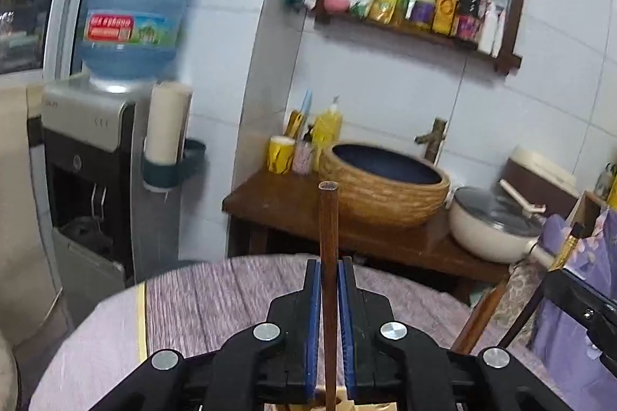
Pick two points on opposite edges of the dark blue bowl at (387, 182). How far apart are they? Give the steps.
Physical size ~ 33.7 cm
Edges: (318, 168), (440, 206)
Apparent size = sqrt((440 - 318)**2 + (206 - 168)**2) = 128 px
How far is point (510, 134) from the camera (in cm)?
107.9
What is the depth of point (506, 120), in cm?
106.7
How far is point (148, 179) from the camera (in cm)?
65.8
